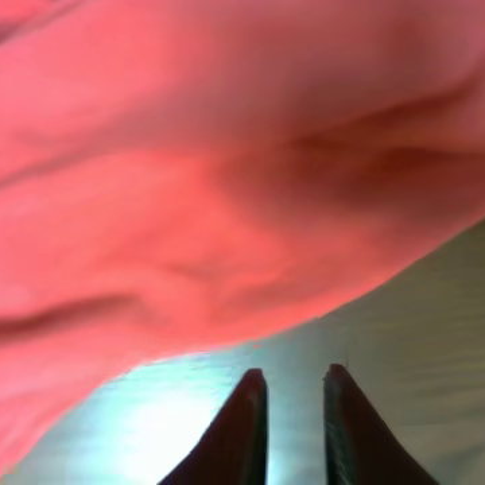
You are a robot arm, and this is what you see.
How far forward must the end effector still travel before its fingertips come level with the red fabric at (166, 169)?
Approximately 12.8 centimeters.

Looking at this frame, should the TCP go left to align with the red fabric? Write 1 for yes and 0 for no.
1

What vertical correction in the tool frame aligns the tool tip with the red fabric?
1.7 centimeters up.

